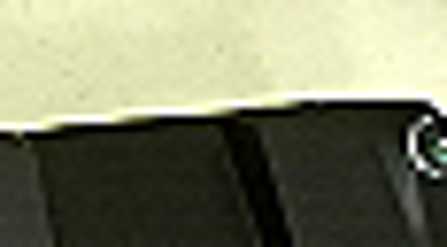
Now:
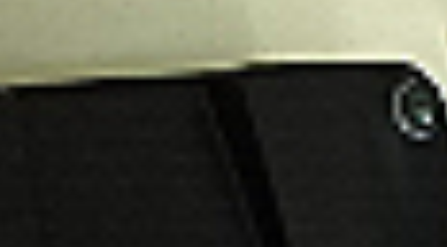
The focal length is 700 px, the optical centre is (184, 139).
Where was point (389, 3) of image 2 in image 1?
[401, 41]
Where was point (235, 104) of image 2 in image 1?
[250, 144]
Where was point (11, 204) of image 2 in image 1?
out of view
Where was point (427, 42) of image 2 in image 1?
[441, 78]
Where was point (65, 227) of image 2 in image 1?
out of view
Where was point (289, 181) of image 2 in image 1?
[303, 220]
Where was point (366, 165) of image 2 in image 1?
[380, 204]
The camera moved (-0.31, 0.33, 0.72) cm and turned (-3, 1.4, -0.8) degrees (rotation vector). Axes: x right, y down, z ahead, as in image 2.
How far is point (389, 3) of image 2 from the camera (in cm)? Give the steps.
Same point in image 1: (401, 41)
Lens distortion: small
Corrected for the turn = (401, 41) rotated by (3, -1.4, 0.8) degrees = (386, 7)
Shift in y = 7 − 3 = 4 px, too small to triangulate
Depth by eye ≈ 111.3 cm
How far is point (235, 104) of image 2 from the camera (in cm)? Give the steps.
Same point in image 1: (250, 144)
Lens distortion: small
Corrected for the turn = (250, 144) rotated by (3, -1.4, 0.8) degrees = (233, 108)
Shift in y = 108 − 104 = 4 px, too small to triangulate
Depth by eye ≈ 59.3 cm
